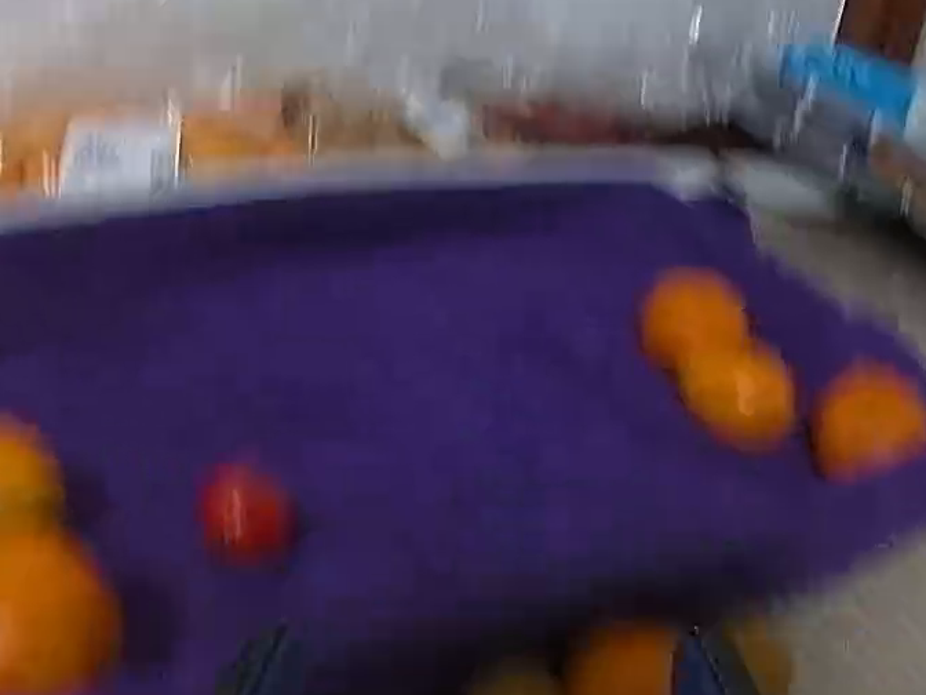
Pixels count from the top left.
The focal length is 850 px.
Vertical direction in the photo, the red cherry tomato at (244,506) to the purple towel at (429,363): up.
toward the purple towel at (429,363), the camera-relative depth direction for the large orange at (22,618): farther
direction to move the purple towel at (429,363) to reach the large orange at (22,618), left or right: left
The purple towel at (429,363) lies, in relation to the red cherry tomato at (244,506), on the right side of it in the image.
In this shot, the vertical image direction of the red cherry tomato at (244,506) with respect to the large orange at (22,618) is up.
